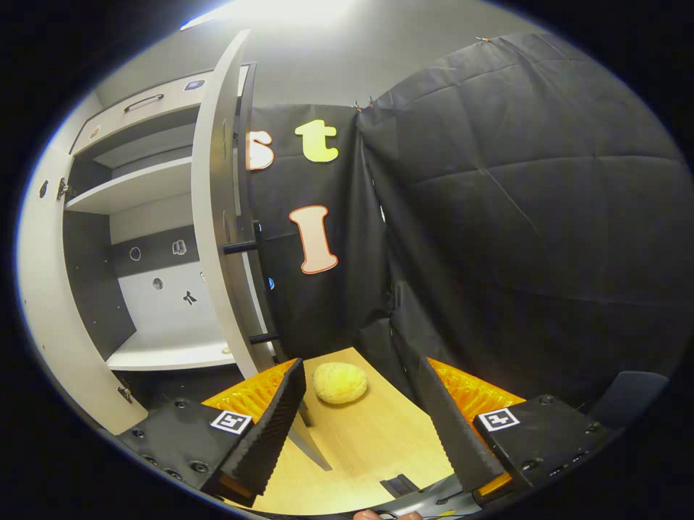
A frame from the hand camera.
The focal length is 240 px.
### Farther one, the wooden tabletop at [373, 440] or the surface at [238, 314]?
the wooden tabletop at [373, 440]

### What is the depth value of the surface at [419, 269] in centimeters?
90.9 cm

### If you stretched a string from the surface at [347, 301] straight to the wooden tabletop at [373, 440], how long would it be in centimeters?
71.2 cm

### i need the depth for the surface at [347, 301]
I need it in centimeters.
106.8 cm

